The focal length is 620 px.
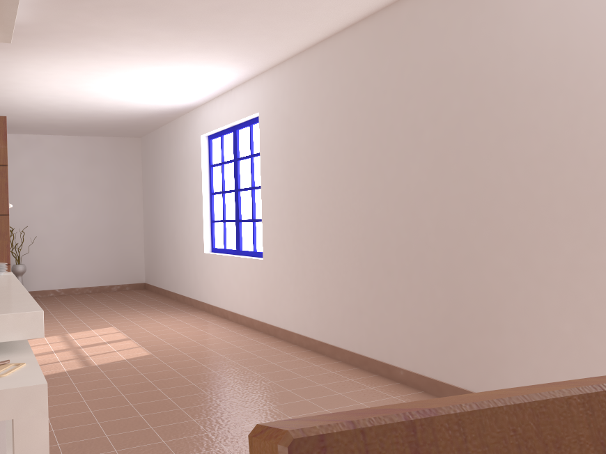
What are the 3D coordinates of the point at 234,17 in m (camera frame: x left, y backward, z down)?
(0.47, -4.20, -1.44)

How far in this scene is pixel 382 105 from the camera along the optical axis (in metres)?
4.20

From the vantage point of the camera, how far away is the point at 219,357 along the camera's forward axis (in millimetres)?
4982

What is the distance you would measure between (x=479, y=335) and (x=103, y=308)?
572cm

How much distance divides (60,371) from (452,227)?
3082 millimetres

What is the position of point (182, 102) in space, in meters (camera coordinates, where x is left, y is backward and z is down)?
(1.41, -7.15, -1.46)

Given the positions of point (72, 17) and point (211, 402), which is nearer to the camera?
point (211, 402)

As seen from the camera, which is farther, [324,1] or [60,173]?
[60,173]

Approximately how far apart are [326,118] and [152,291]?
19.1 feet

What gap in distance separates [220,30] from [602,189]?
2868 millimetres

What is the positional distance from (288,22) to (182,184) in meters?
4.20

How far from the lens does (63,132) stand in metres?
9.23

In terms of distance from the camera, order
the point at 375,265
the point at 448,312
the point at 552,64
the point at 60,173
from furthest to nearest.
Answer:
the point at 60,173
the point at 375,265
the point at 448,312
the point at 552,64

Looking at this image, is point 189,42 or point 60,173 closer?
point 189,42

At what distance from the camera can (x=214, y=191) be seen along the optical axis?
7566mm

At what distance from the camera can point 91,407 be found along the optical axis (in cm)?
372

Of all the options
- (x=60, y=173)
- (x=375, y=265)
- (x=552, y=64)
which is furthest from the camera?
(x=60, y=173)

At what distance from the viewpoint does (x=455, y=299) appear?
143 inches

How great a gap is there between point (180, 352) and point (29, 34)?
2.75m

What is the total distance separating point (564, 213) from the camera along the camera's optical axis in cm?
296

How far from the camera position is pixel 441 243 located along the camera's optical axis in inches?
147

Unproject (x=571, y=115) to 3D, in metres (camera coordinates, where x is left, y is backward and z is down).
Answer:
(-1.25, -2.90, -0.52)

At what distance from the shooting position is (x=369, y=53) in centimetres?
430
